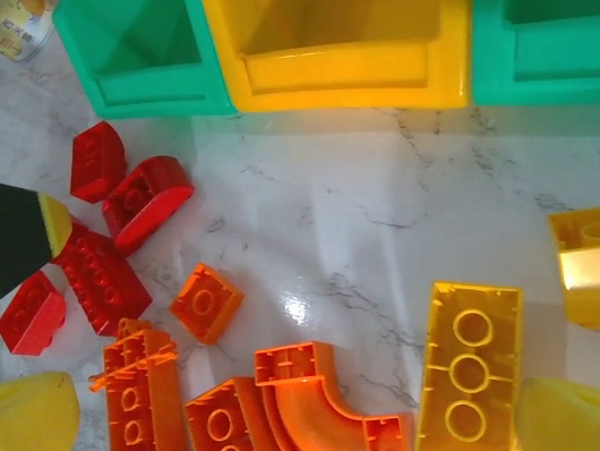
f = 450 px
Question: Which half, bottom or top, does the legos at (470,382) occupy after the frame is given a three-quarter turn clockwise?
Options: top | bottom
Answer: top

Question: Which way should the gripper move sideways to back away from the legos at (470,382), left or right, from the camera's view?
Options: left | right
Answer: left

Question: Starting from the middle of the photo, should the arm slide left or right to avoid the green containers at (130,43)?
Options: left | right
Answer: right

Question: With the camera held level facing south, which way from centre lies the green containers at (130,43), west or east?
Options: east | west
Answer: east

